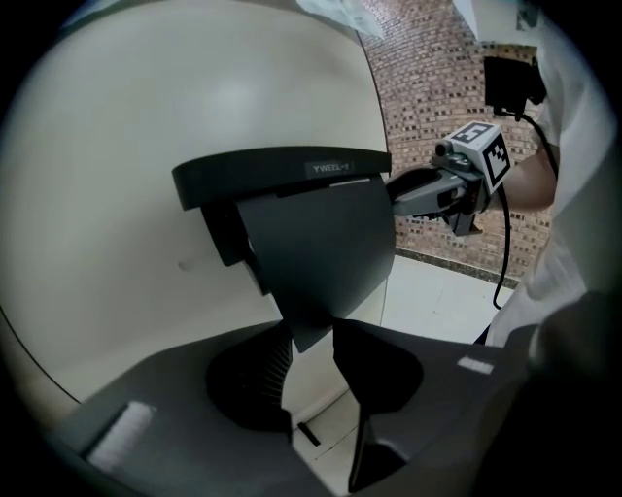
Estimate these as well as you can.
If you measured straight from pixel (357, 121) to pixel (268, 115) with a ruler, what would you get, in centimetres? About 18.4 cm, straight-line.
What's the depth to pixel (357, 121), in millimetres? Estimated at 225 mm.
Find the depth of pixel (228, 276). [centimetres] About 16.3 cm from the camera.
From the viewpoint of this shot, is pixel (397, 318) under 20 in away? no
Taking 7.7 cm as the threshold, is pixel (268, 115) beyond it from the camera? yes
